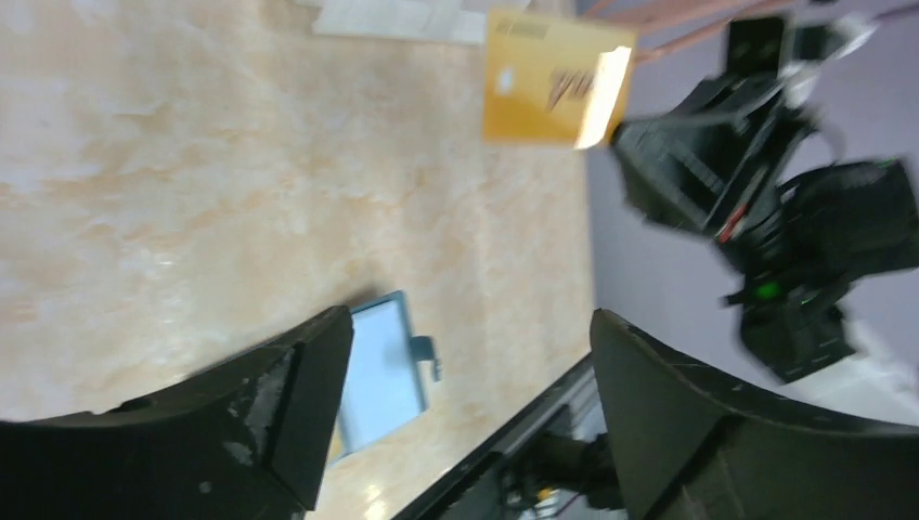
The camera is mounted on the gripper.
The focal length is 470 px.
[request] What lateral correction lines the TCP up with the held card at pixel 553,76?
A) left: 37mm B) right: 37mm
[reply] B
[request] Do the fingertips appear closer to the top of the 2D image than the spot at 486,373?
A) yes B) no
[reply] A
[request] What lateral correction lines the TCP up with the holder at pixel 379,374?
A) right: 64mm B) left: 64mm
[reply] B
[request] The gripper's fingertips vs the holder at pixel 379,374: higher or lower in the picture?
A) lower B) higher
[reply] B
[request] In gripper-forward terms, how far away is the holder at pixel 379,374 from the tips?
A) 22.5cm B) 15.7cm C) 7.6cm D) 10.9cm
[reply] C
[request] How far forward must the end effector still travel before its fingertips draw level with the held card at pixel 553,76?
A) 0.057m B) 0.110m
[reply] B
